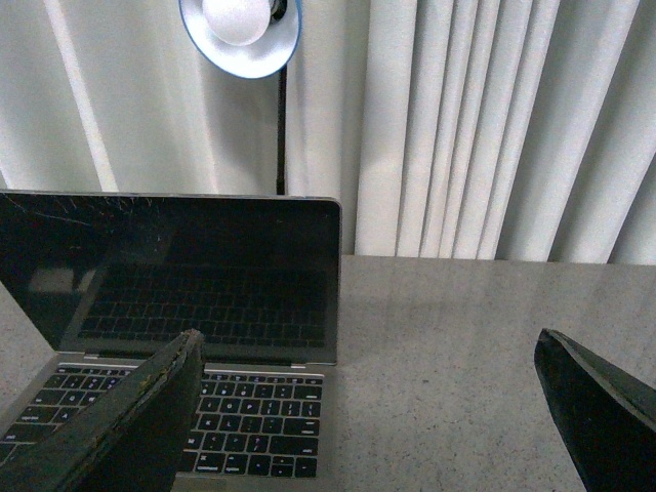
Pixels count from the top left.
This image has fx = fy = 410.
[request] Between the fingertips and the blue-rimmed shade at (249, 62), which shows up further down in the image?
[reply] The fingertips are further down in the image.
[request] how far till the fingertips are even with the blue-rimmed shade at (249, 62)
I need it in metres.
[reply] 0.361 metres ahead.
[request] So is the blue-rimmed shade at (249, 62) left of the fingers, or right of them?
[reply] left
